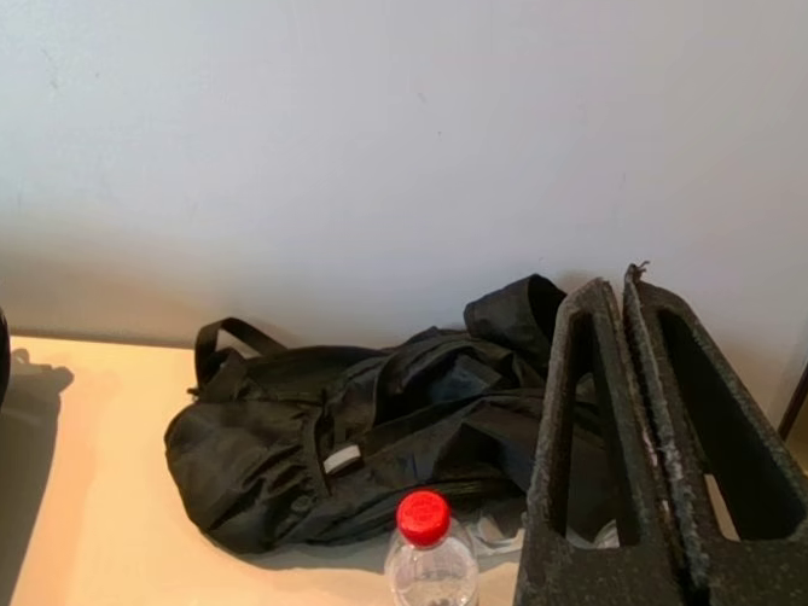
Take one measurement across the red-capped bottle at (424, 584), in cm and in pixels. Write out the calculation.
True size ≈ 5.8 cm
Opposite edges: (392, 593), (477, 571)
Size in the image = √((477 - 392)² + (593 - 571)²) = 88 px
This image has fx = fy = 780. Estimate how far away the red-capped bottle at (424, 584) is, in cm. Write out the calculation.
Distance = focal length · true size / size in the image = 780 · 5.8 / 88 = 51.4 cm
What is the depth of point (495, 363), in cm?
66.0
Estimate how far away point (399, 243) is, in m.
0.72
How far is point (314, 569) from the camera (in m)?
0.68
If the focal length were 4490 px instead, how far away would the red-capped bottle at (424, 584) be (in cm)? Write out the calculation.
Distance = focal length · true size / size in the image = 4490 · 5.8 / 88 = 295.9 cm
